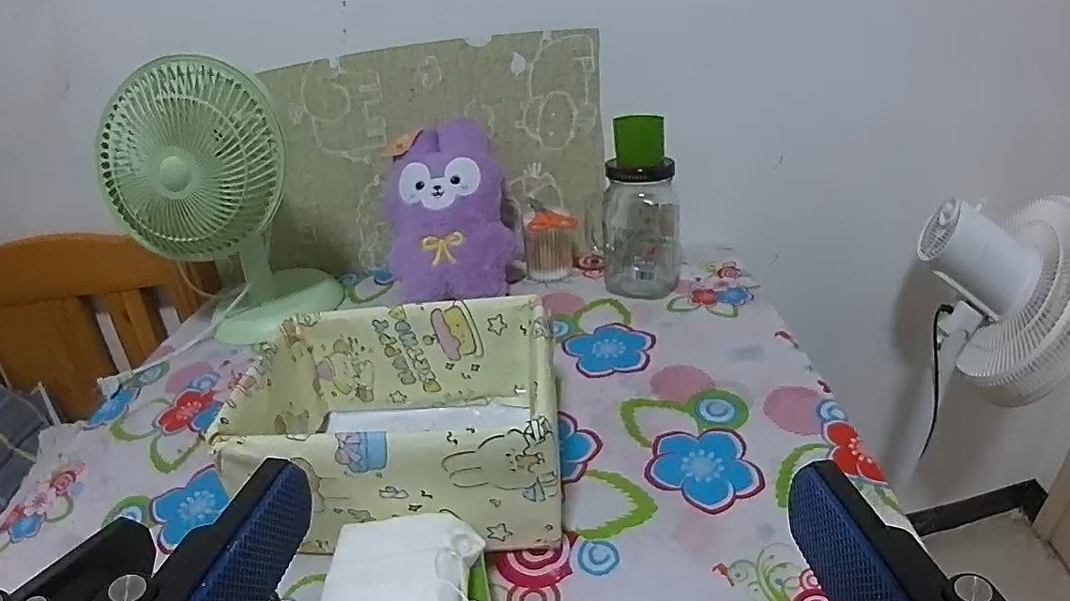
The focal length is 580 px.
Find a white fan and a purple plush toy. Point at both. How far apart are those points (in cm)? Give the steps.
White fan: at (1012, 296), depth ≈ 53.8 cm
Purple plush toy: at (447, 210), depth ≈ 59.9 cm
Gap in the image plane ≈ 67.8 cm
Depth gap = 59.9 - 53.8 = 6.1 cm
Straight-line distance = √(gap in the image plane² + depth gap²) = √(67.8² + 6.1²) = 68.1 cm
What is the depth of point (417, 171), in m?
0.618
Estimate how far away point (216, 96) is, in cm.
44.7
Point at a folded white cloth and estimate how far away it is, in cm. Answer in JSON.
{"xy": [395, 593], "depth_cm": 23.7}
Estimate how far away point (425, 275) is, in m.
0.597
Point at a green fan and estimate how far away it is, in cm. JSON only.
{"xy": [196, 185], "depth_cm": 46.7}
